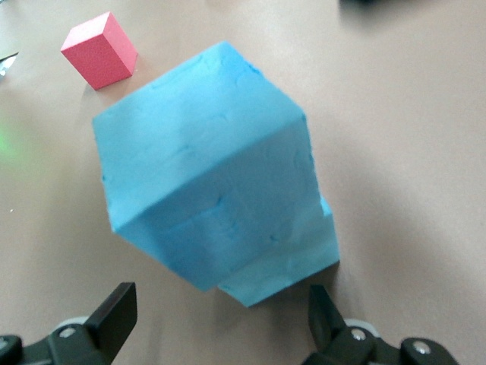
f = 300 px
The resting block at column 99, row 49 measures 0.08 metres across.
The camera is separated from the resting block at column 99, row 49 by 0.35 metres.
